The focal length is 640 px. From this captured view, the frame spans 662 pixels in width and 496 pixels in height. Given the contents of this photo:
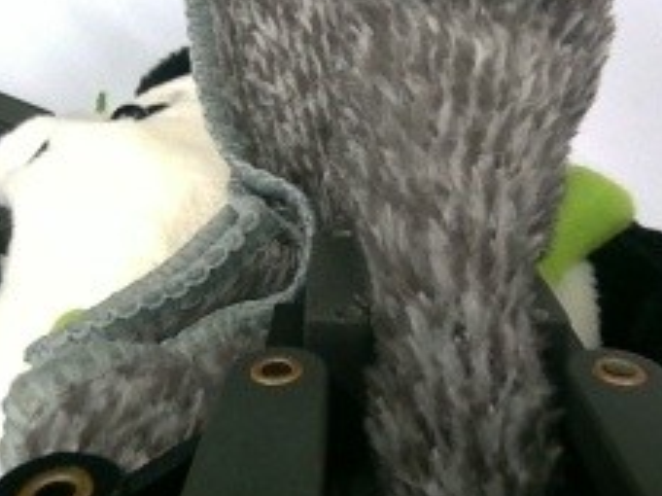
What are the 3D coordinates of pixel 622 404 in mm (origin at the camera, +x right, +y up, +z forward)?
(31, -17, 67)

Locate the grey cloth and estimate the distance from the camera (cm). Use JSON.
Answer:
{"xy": [427, 103], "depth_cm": 8.2}

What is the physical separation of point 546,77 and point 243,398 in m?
0.056

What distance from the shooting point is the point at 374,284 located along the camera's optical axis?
3.23 inches

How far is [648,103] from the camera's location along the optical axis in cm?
19.7

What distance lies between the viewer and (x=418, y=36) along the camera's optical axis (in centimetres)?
8.4

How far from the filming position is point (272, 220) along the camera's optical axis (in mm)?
125

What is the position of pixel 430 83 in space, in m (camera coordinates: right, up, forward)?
(0.013, 0.022, 0.082)

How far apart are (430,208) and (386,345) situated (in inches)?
0.70

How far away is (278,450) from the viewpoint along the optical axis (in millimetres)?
61

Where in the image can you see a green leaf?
(587, 214)

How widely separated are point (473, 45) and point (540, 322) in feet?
0.123

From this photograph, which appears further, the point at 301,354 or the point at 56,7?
the point at 56,7

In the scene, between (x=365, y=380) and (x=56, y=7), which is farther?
(x=56, y=7)

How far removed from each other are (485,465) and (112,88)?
301mm

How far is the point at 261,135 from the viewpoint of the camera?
13.1 centimetres

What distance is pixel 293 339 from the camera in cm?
8.9

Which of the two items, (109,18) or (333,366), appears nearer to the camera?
(333,366)

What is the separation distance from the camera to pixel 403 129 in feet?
0.268
